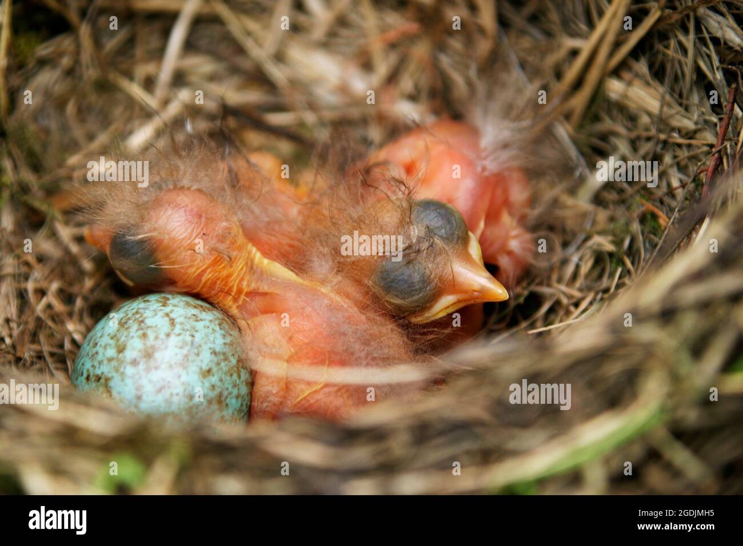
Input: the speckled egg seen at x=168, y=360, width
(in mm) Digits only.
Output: 23
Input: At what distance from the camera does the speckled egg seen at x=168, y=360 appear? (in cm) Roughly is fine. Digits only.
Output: 11
